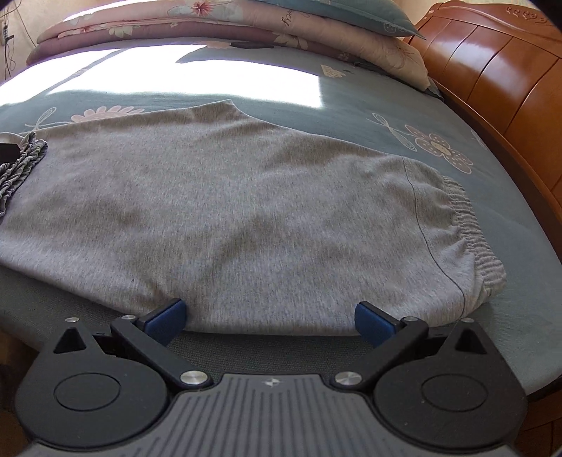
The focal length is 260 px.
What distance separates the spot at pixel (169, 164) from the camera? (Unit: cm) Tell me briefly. Depth: 23.5 cm.
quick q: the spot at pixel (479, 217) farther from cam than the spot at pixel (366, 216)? Yes
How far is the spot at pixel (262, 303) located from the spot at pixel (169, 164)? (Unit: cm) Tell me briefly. Somewhere around 16.7 cm.
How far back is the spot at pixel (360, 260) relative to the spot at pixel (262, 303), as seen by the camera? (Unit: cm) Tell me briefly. It's 3.3 cm deeper.
